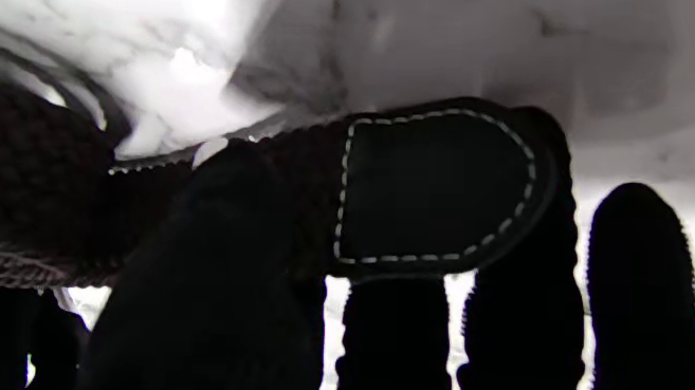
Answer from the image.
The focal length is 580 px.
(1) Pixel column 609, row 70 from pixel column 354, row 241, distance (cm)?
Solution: 5.4
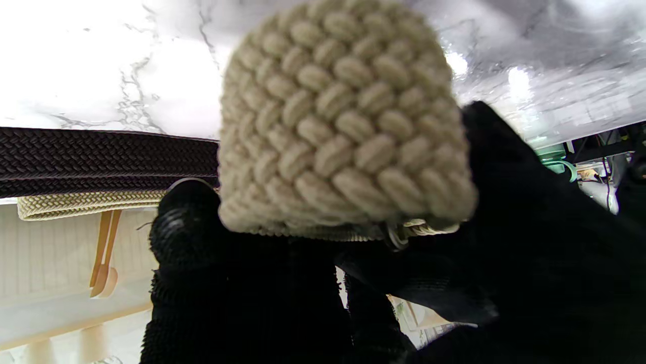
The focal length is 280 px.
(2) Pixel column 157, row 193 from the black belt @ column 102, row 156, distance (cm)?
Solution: 14.1
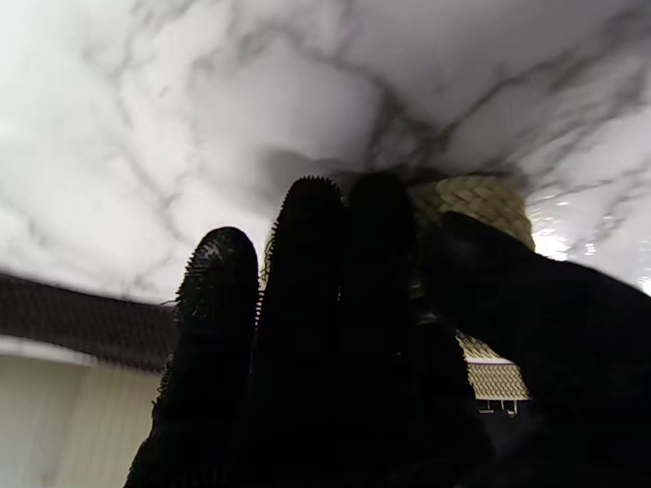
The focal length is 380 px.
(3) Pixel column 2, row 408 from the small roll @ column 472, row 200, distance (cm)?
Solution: 54.3
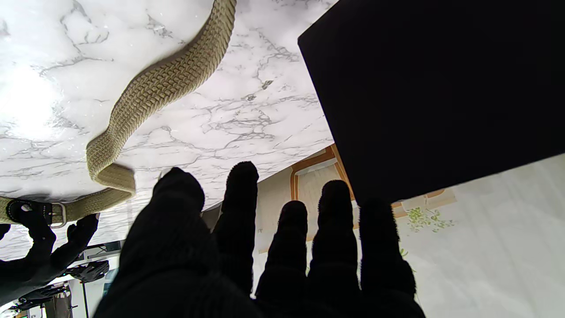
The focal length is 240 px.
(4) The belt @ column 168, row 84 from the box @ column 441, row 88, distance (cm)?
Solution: 18.5
